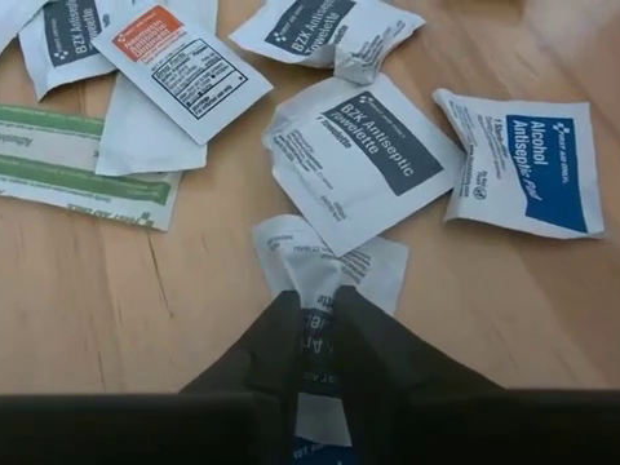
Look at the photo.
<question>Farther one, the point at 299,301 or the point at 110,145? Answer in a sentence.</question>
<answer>It would be the point at 110,145.</answer>
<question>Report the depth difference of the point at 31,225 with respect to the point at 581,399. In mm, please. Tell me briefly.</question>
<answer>83 mm, approximately.</answer>
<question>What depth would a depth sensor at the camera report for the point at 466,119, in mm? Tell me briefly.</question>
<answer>About 135 mm.</answer>
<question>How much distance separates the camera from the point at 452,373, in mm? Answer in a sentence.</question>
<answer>It's roughly 65 mm from the lens.</answer>
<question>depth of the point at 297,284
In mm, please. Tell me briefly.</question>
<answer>Somewhere near 106 mm.</answer>
